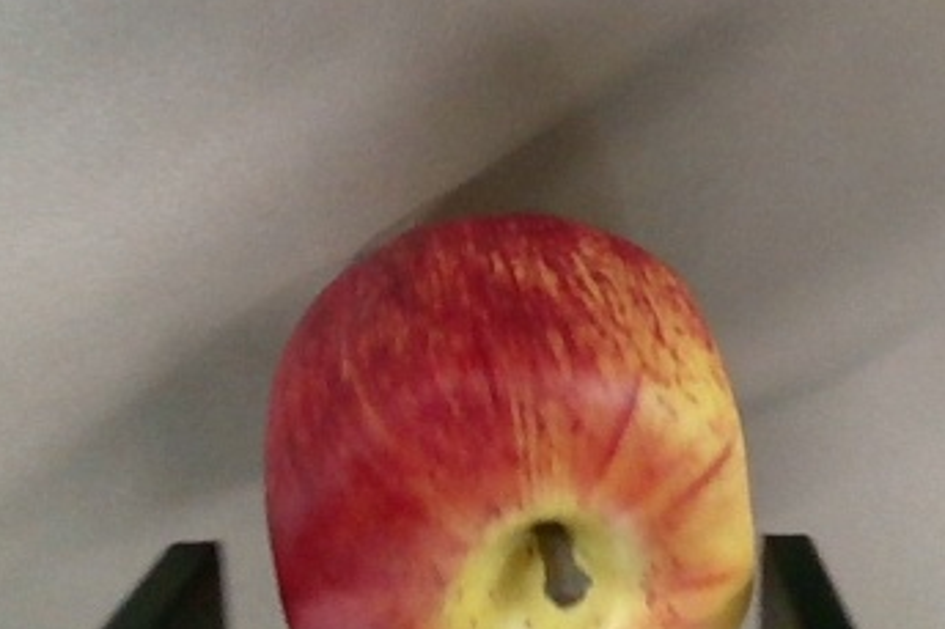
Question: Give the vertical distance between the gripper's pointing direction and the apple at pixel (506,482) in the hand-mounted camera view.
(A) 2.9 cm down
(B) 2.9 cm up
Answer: B

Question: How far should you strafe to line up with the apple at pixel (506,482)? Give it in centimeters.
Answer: 0.4 cm right.

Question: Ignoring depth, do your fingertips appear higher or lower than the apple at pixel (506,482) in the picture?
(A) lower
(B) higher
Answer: A

